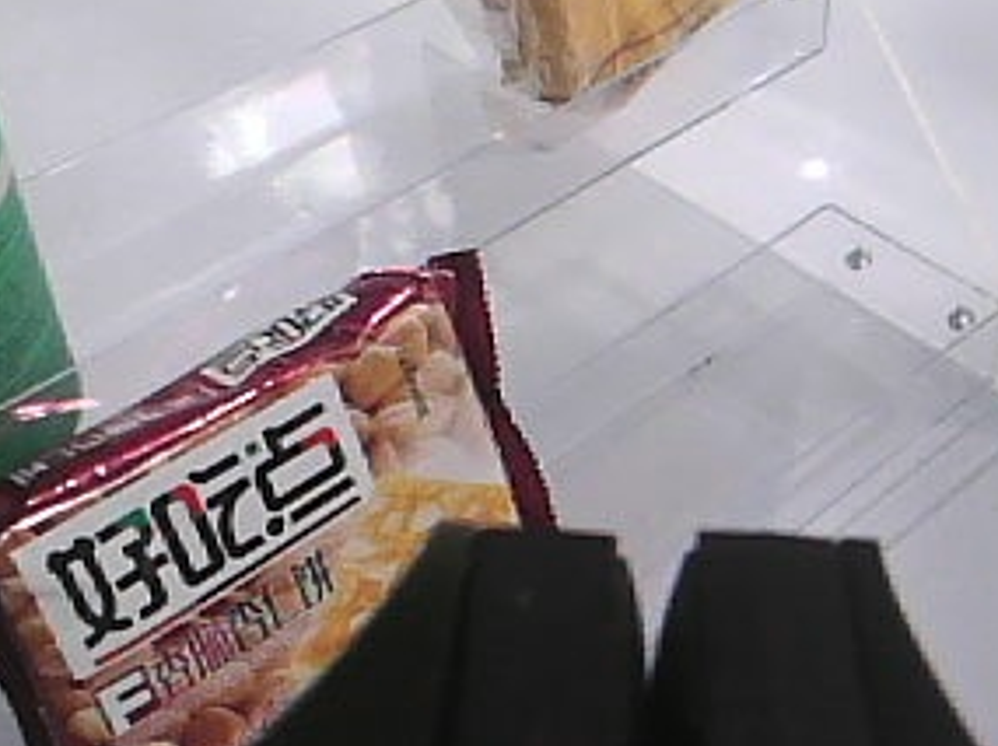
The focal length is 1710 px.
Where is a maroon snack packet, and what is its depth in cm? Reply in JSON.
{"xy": [152, 586], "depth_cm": 37.6}
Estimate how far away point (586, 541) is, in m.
0.11
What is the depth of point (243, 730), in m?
0.40
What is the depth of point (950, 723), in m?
0.09
